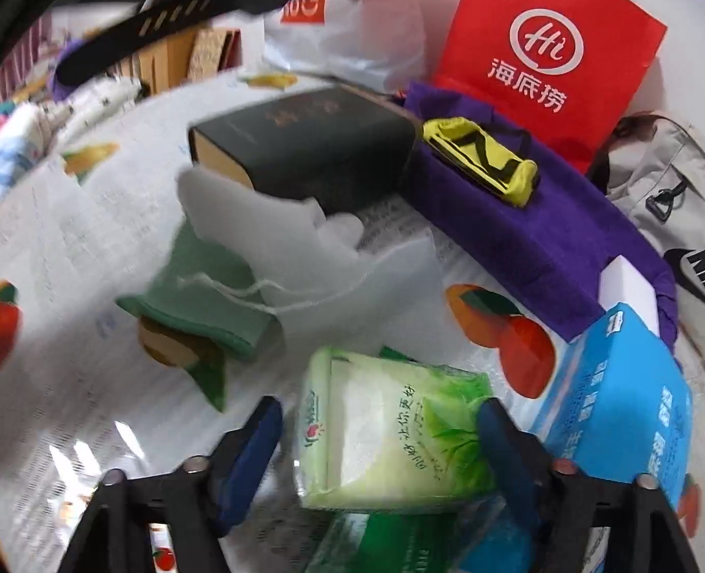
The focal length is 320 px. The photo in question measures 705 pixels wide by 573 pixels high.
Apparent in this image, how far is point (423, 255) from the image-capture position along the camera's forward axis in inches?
5.51

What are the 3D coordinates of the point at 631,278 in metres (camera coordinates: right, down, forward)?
(0.217, -0.014, 0.176)

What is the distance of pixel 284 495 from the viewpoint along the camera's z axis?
0.103 meters

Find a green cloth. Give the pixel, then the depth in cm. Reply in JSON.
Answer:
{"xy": [205, 298], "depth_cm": 13.8}

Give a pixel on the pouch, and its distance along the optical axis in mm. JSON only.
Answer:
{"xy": [482, 159], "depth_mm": 250}

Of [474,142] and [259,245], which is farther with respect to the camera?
[474,142]

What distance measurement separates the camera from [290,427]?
12.1cm

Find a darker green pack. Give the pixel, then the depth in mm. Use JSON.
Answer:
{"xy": [374, 570], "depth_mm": 80}

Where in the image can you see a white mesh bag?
(312,257)

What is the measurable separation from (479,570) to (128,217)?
26.6 cm

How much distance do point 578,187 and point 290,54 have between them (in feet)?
1.335

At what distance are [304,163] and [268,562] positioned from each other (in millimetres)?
168

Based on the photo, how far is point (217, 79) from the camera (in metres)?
0.344

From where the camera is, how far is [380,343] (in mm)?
139

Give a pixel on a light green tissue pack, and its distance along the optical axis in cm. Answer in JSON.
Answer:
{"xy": [395, 432], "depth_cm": 9.1}

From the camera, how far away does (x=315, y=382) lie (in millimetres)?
99

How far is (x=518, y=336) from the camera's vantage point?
0.168 metres

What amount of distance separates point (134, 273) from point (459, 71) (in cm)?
40.1

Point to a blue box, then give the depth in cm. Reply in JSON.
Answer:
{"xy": [615, 406], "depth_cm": 8.6}

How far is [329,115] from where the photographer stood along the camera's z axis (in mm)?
158

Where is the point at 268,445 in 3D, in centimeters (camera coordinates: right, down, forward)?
(-2.9, 5.2, 9.3)

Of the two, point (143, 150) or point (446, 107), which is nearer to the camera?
point (143, 150)

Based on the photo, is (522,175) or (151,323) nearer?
(151,323)
